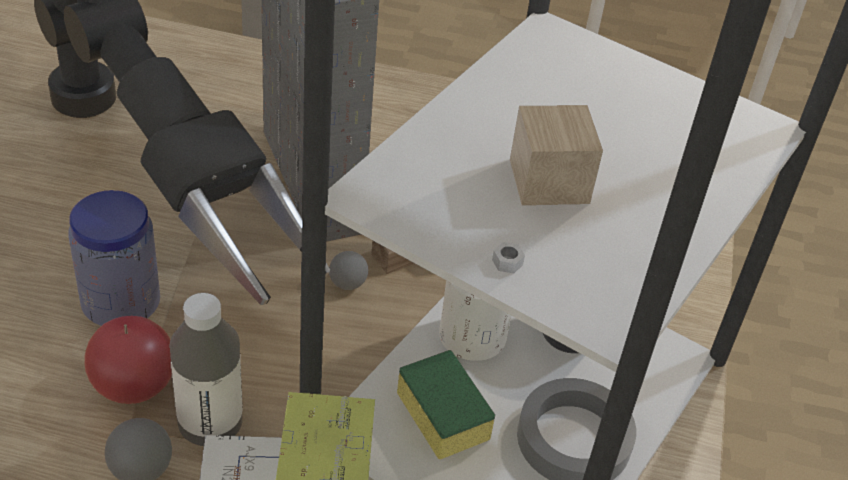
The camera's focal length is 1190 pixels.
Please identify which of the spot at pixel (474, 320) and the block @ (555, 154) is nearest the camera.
I'd say the block @ (555, 154).
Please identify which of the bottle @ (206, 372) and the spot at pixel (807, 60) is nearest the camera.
I'd say the bottle @ (206, 372).
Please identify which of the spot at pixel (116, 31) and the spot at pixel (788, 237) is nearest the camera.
I'd say the spot at pixel (116, 31).
